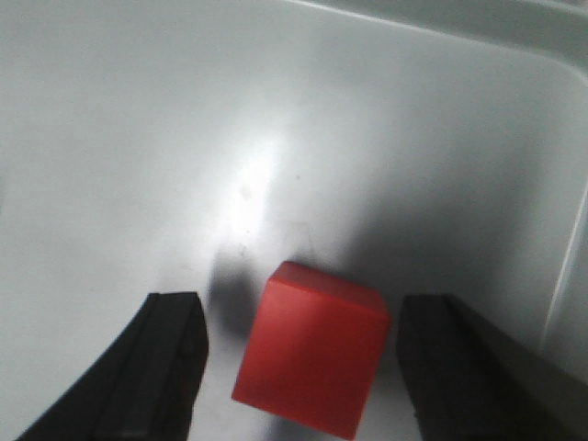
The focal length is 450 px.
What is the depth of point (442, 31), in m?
0.158
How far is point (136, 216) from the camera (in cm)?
17.0
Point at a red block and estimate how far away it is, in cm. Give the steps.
Pixel: (322, 325)
Opposite edges: (291, 418), (337, 279)
Size in the image = sqrt((337 - 291)**2 + (418 - 279)**2) = 146 px
True size ~ 4.4 cm
Distance from the camera = focal length * true size / size in the image = 450 * 4.4 / 146 = 13.6 cm
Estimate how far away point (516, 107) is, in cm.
15.7
